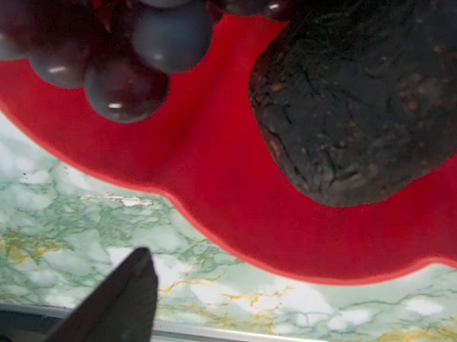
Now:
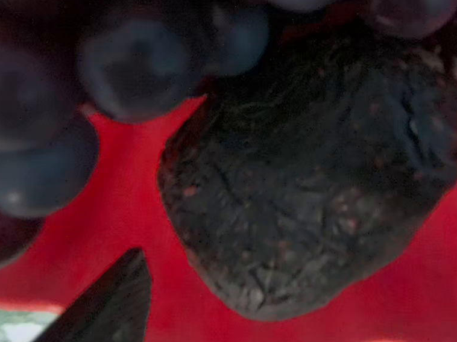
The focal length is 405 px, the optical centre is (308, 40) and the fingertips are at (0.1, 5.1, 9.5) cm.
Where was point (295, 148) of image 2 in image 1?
[365, 44]
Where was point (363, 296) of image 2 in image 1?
[425, 211]
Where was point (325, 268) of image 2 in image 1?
[388, 146]
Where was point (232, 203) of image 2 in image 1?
[311, 94]
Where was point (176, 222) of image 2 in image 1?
[263, 117]
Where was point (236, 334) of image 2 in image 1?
[306, 241]
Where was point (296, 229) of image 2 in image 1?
[365, 111]
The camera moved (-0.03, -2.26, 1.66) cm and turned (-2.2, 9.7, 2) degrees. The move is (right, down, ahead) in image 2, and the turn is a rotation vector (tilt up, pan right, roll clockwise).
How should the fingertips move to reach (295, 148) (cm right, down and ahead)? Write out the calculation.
Same point in image 1: (365, 44)
Lens distortion: small
Without the rotation = (365, 44) rotated by (2.2, -9.7, -2) degrees = (296, 28)
Parallax in y = 28 − 148 = -120 px
Pixels from centre = 28 − 40 = -12 px
Depth = (focal length × move down − pixels from centre × move ahead) ÷ parallax = (405 × (-2.26) − (-12) × 1.66) ÷ (-120) = (-915.3 − (-19.92)) ÷ (-120) = -895.38 ÷ (-120) = 7.5 cm
Right of the camera = (x − centre x) × depth ÷ focal length = (295 − 308) × 7.5 ÷ 405 = -0.2 cm
Down from the camera = (y − centre y) × depth ÷ focal length = (148 − 40) × 7.5 ÷ 405 = 2.0 cm
Offset = (right, down, depth) − fingertips = (-0.2, 2.0, 7.5) − (0.1, 5.1, 9.5) = (-0.3, -3.1, -2.0) cm
Between the fingers? no
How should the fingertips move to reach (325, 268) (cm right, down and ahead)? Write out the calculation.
Same point in image 1: (388, 146)
Lens distortion: small
Without the rotation = (388, 146) rotated by (2.2, -9.7, -2) degrees = (321, 126)
Parallax in y = 126 − 268 = -142 px
Pixels from centre = 126 − 40 = 86 px
Depth = (focal length × move down − pixels from centre × move ahead) ÷ parallax = (405 × (-2.26) − 86 × 1.66) ÷ (-142) = (-915.3 − 142.76) ÷ (-142) = -1058.06 ÷ (-142) = 7.5 cm
Right of the camera ≈ 0.3 cm
Down from the camera ≈ 3.9 cm
Offset = (right, down, depth) − fingertips = (0.3, 3.9, 7.5) − (0.1, 5.1, 9.5) = (0.2, -1.2, -2.0) cm
Between the fingers? no
